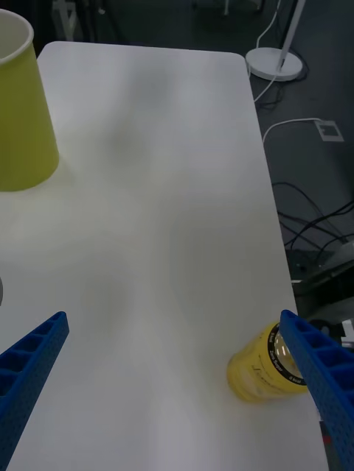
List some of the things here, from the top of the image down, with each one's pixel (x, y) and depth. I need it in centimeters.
white round stand base: [262, 62]; 226.7 cm
white floor socket: [329, 131]; 190.1 cm
yellow-green cup: [29, 154]; 49.9 cm
black cable: [296, 188]; 160.6 cm
yellow can: [265, 369]; 25.4 cm

